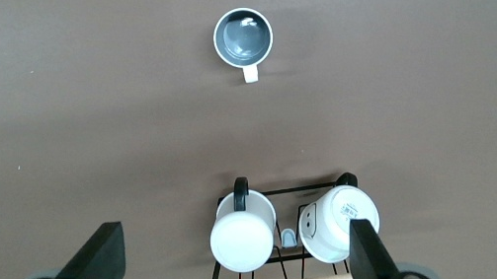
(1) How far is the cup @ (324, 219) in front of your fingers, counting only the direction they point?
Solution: about 0.329 m
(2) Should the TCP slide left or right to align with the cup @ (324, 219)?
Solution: right
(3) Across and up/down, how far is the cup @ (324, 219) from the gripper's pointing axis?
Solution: right: 0.097 m, down: 0.155 m
